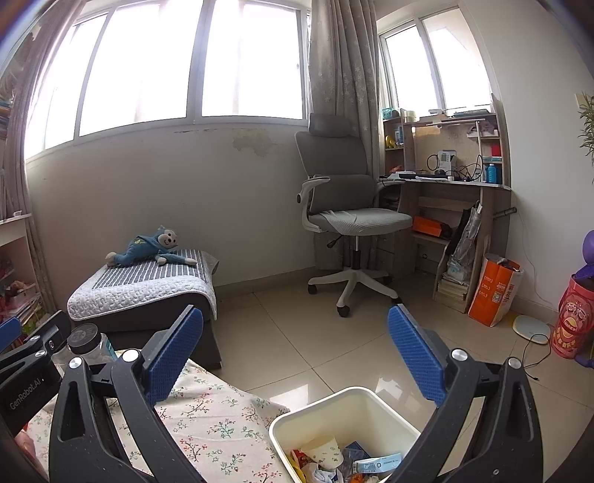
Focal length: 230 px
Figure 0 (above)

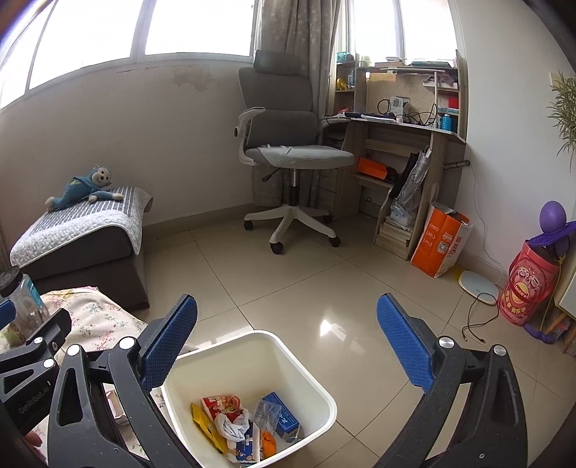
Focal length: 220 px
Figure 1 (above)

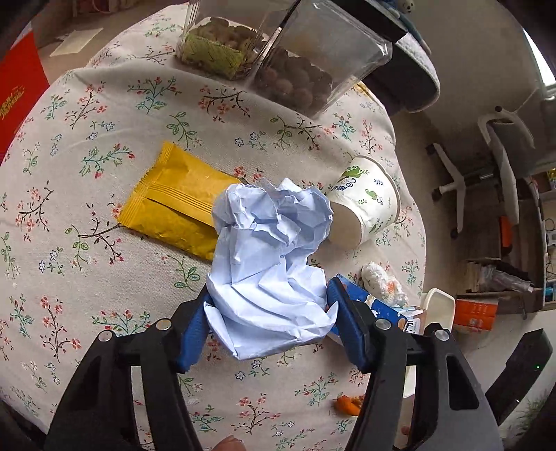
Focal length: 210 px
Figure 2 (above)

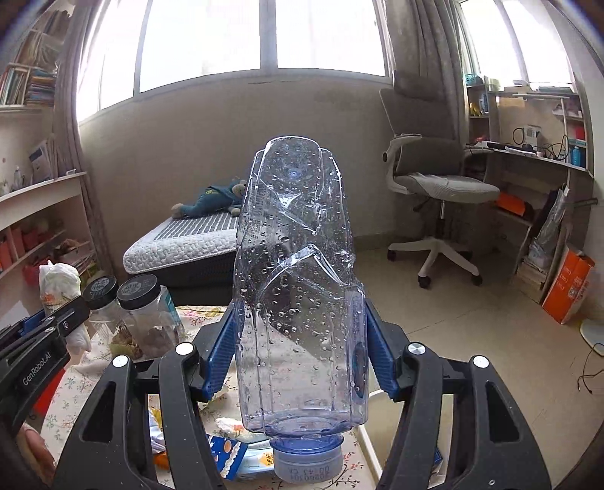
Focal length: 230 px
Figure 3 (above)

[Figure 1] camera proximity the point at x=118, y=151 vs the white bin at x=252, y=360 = the white bin at x=252, y=360
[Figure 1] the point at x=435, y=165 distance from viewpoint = 87.3 cm
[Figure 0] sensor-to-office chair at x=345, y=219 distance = 101.4 cm
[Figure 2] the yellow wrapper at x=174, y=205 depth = 14.1 cm
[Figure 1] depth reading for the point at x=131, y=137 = 87.9 cm
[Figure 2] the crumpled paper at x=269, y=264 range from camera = 10.2 cm
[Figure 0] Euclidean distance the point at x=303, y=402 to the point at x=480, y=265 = 106.5 cm
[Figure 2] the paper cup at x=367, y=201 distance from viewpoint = 17.5 cm
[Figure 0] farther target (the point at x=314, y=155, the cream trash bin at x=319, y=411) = the point at x=314, y=155
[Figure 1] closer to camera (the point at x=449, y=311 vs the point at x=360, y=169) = the point at x=449, y=311
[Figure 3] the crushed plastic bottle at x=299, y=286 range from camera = 9.5 cm
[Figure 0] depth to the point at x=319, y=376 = 73.5 cm
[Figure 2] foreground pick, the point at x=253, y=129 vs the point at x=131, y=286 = the point at x=131, y=286
